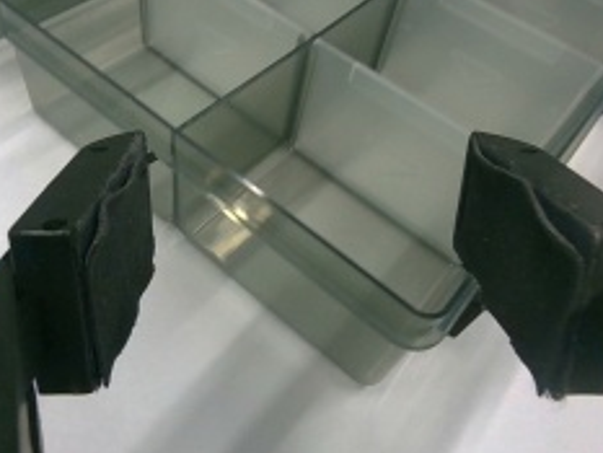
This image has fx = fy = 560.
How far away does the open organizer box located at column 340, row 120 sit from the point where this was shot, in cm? 15.1
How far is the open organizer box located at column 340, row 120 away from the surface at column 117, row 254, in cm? 8.7
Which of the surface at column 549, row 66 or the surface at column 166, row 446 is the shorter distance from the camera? surface at column 166, row 446
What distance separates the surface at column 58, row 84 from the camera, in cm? 13.6
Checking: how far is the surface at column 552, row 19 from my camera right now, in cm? 19.6
